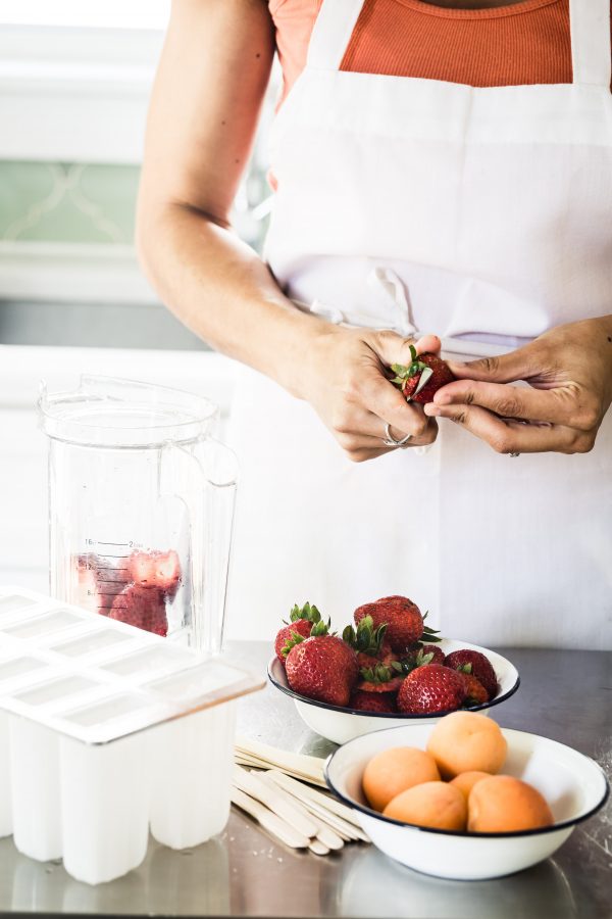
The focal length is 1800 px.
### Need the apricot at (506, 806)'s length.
Roughly 4.7 cm.

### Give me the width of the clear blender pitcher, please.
Roughly 13.7 cm.

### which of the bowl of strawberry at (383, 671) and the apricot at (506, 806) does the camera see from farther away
The bowl of strawberry.

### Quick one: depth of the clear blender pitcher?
Roughly 128.0 cm.

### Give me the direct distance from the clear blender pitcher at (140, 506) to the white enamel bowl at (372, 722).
Roughly 24.0 cm.

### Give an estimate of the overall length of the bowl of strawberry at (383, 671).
Roughly 16.6 cm.

